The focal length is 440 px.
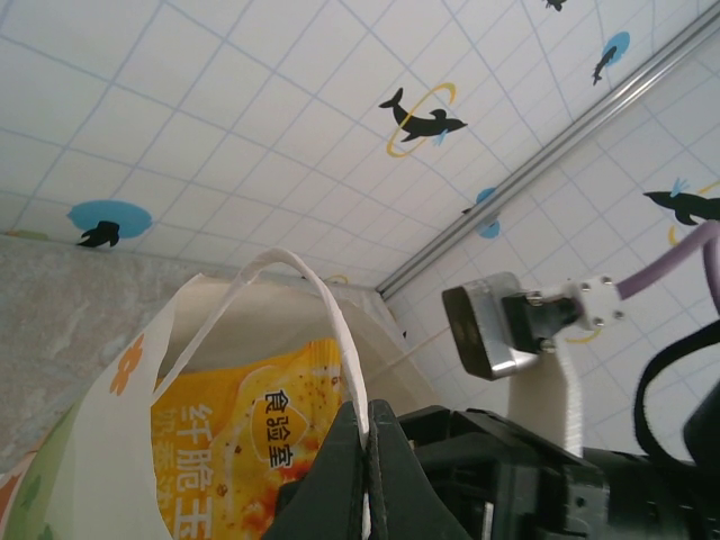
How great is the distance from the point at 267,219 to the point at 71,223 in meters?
0.245

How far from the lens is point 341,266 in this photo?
0.865 metres

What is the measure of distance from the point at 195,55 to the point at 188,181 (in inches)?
6.15

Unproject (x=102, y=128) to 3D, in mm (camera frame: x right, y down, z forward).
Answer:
(-243, -136, 414)

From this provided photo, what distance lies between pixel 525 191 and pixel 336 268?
0.410 meters

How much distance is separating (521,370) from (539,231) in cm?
75.7

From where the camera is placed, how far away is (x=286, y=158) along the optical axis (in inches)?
22.00

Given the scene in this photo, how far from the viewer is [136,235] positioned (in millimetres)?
545

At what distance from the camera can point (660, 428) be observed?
2.300 feet

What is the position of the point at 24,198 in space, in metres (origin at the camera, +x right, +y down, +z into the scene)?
(-0.333, -0.073, 0.433)

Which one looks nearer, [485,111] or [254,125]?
[254,125]

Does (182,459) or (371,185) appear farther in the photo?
(371,185)

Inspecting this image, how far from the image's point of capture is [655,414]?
0.707 meters

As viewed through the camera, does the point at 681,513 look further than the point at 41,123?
No

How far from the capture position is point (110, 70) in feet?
1.229

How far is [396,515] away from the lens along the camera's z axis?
0.054m

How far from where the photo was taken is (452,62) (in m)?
0.557

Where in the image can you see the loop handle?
[281,257]
